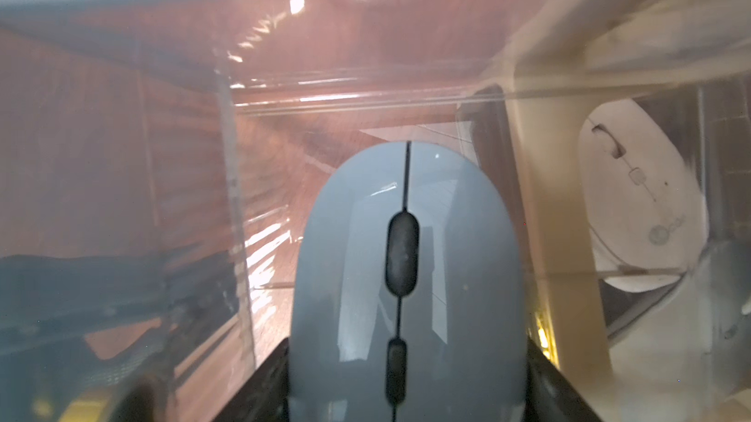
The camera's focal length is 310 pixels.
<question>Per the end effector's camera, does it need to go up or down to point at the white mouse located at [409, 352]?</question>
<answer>up</answer>
